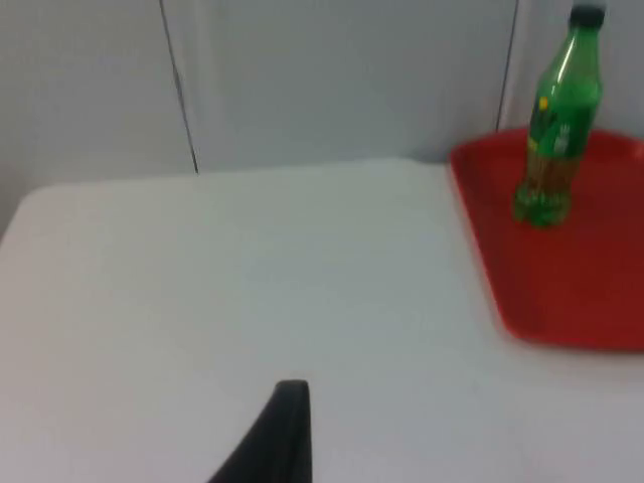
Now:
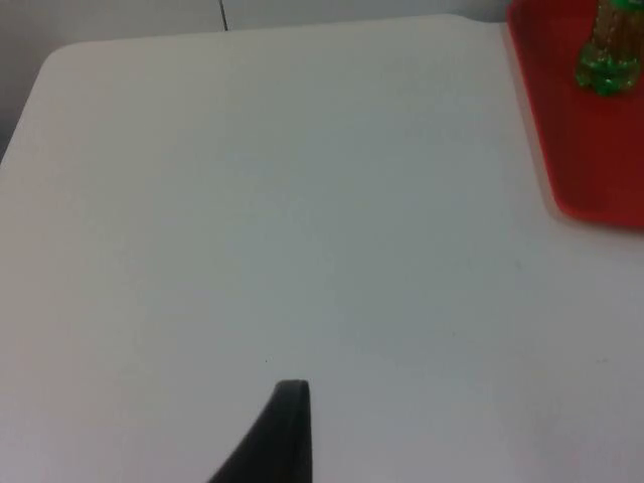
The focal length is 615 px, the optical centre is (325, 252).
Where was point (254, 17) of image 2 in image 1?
[223, 161]
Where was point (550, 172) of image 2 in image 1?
[497, 300]
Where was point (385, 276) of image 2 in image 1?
[351, 403]
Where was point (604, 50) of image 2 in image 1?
[536, 190]
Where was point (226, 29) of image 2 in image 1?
[197, 172]
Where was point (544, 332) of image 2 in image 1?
[503, 455]
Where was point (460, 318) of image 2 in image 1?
[423, 443]
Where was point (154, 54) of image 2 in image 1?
[129, 195]
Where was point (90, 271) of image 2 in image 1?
[60, 408]
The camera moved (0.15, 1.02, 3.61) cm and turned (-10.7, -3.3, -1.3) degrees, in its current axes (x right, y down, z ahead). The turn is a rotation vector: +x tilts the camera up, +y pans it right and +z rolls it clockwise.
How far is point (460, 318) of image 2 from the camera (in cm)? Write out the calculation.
Match in image 1: (423, 443)
Lens distortion: small
Corrected for the turn = (423, 443) rotated by (10.7, 3.3, 1.3) degrees = (452, 326)
Parallax in x = 452 - 460 = -8 px, too small to triangulate
Depth ≈ 46.2 cm
